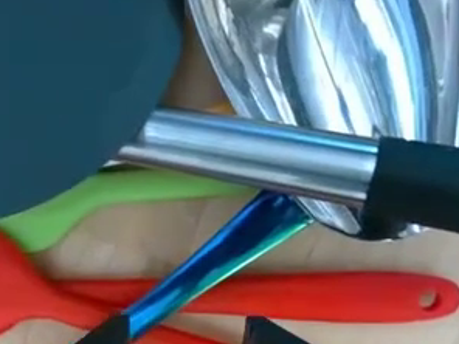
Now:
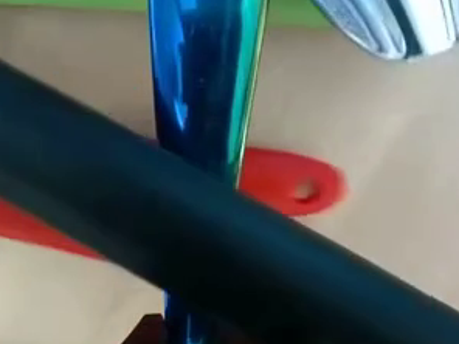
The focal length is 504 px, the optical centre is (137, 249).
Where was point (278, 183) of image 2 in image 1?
[404, 295]
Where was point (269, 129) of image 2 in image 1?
[390, 256]
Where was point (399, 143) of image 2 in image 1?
out of view
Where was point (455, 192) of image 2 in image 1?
out of view
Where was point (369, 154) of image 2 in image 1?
out of view
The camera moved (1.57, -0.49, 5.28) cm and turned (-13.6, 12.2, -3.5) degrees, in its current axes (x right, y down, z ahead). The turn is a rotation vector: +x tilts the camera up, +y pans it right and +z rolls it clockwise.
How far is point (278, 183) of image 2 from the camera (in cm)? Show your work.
In image 1: (404, 295)
Lens distortion: small
Corrected for the turn = (404, 295) rotated by (13.6, -12.2, 3.5) degrees = (280, 187)
Parallax in y = 187 - 183 = 4 px, too small to triangulate
Estimated depth: about 12.5 cm
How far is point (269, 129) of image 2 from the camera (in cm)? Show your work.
In image 1: (390, 256)
Lens distortion: small
Corrected for the turn = (390, 256) rotated by (13.6, -12.2, 3.5) degrees = (273, 150)
Parallax in y = 150 - 129 = 21 px
Pixels from centre = 150 - 249 = -99 px
Depth = (focal length * move down - pixels from centre * move ahead) / parallax = (504 * (-0.49) - (-99) * 5.28) / 21 = (-246.96 - (-522.72)) / 21 = 275.76 / 21 = 13.1 cm
